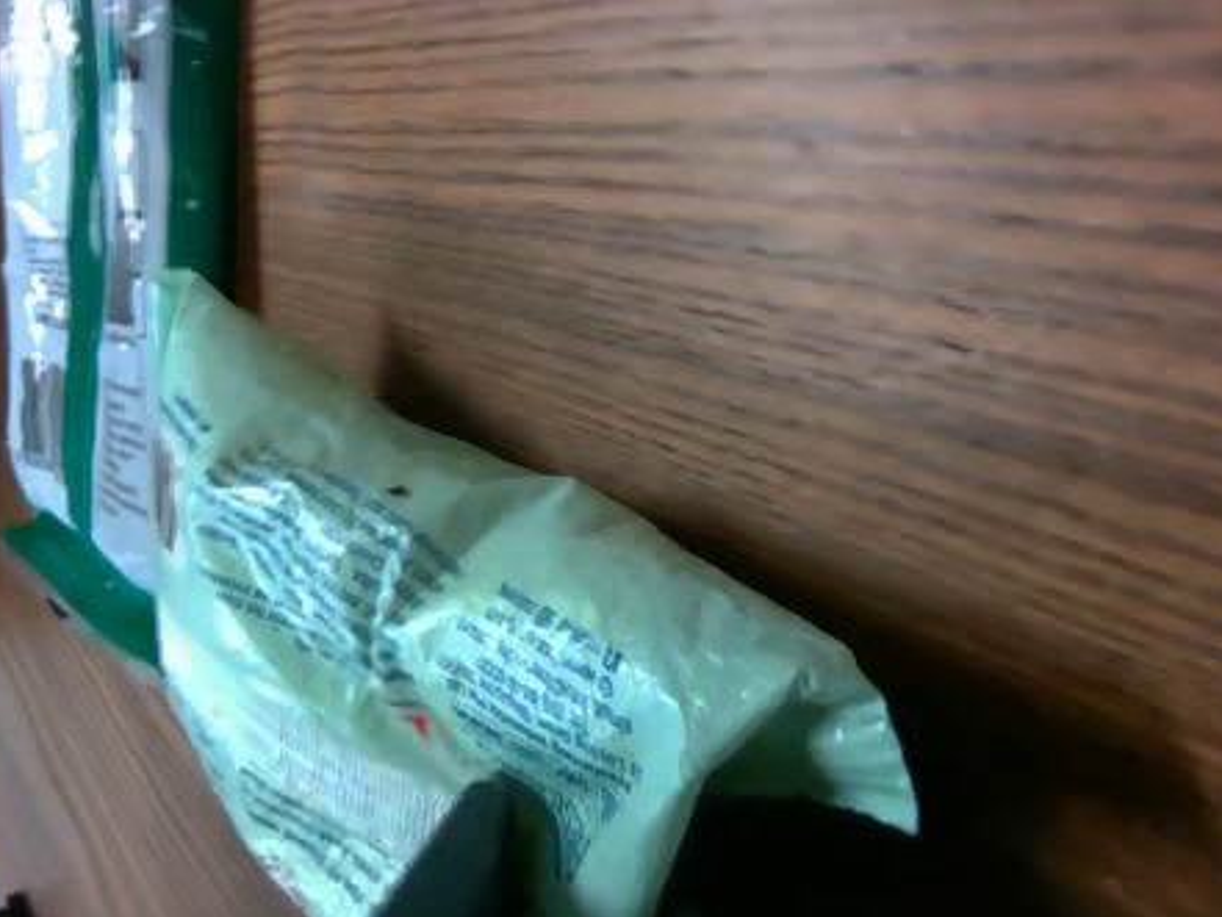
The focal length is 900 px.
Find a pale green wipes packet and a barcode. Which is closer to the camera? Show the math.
Pale green wipes packet: at (439, 624), depth ~ 9.2 cm
Barcode: at (45, 375), depth ~ 24.3 cm
Compare the depths: 9.2 < 24.3
Closer to the camera: pale green wipes packet
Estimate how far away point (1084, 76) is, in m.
0.069
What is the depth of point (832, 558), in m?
0.089
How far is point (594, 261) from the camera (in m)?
0.109
